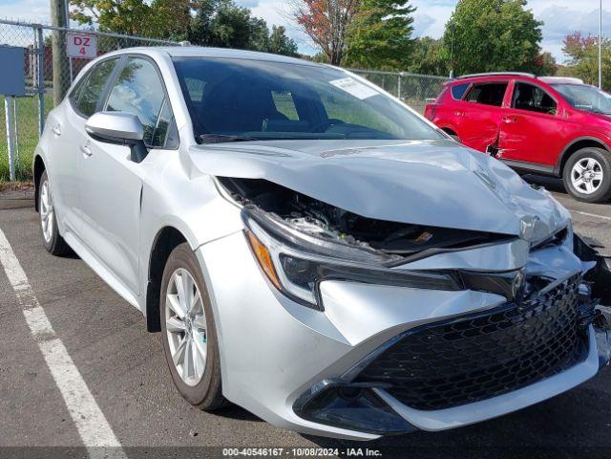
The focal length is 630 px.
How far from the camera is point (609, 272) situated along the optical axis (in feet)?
10.5

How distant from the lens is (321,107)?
12.4ft

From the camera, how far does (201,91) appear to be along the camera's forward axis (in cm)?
334

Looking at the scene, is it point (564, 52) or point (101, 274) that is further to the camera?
point (564, 52)

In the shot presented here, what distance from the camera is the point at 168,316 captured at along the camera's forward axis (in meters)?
2.95

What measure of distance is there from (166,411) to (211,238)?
0.93 m

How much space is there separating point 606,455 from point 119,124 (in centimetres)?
267

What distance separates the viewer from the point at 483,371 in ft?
7.62

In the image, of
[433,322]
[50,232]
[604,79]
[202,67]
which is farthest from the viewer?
[604,79]

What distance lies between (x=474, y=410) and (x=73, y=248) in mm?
3104

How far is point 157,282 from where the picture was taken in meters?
3.05

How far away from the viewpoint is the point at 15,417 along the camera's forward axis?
2.78m

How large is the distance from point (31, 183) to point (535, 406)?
7257mm

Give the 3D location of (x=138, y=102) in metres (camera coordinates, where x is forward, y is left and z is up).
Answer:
(3.65, 0.97, 0.74)

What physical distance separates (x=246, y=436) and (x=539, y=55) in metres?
66.3

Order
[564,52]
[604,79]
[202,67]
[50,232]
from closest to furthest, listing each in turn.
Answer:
[202,67], [50,232], [604,79], [564,52]

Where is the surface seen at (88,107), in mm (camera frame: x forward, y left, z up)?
(4379, 1519, 851)

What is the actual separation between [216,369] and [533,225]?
1388 millimetres

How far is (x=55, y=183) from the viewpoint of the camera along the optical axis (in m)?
4.61

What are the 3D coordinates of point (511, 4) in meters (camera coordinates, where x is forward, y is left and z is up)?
(54.97, -18.06, 19.74)

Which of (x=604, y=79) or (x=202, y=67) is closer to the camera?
(x=202, y=67)

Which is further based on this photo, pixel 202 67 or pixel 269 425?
pixel 202 67

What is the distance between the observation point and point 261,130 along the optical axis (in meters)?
3.33
